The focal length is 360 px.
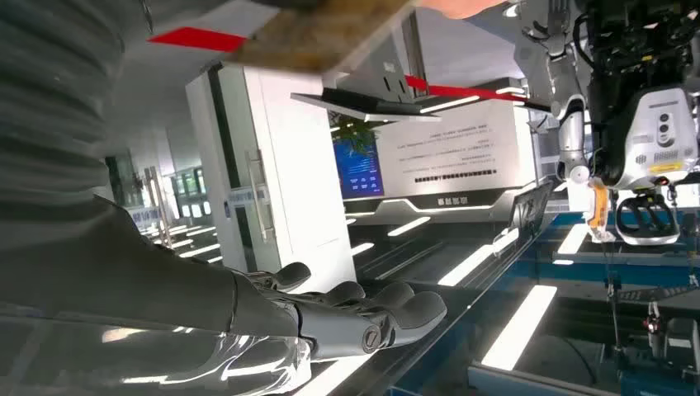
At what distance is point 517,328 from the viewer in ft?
9.087

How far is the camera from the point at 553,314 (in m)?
3.098

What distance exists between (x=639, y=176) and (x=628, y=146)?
0.435ft

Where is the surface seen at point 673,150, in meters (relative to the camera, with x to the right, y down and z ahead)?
(1.279, -0.207, 1.388)

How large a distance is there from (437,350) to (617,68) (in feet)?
7.154

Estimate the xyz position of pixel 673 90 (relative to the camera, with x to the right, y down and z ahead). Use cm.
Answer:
(125.7, -43.7, 136.5)

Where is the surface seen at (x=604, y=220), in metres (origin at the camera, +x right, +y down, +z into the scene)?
(1.154, 0.080, 1.588)

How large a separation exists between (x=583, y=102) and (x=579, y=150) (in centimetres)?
19.7

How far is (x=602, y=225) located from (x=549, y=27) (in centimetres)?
91.1

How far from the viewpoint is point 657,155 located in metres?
1.399

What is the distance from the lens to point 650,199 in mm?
1533

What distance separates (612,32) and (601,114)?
1.085 ft

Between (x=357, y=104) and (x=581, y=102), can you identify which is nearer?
(x=357, y=104)

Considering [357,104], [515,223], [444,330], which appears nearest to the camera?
[357,104]

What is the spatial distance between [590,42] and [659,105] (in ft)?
1.255

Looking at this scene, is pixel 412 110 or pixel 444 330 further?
pixel 444 330

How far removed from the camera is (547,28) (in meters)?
1.523

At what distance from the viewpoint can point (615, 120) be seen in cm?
146.5

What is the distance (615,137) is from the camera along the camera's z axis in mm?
1464

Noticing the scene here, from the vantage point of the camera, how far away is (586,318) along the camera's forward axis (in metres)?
2.912

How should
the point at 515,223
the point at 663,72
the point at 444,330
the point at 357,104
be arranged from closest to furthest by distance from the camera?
the point at 357,104 → the point at 663,72 → the point at 444,330 → the point at 515,223

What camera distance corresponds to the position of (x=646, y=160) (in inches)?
55.49

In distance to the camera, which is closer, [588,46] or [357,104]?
[357,104]
